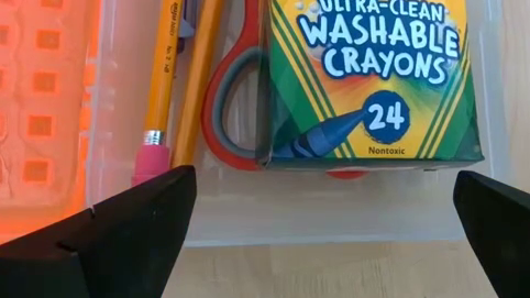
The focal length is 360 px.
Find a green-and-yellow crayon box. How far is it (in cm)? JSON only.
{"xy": [367, 99], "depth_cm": 10.7}
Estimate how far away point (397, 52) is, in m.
0.11
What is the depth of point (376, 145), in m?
0.11
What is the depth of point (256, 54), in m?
0.14
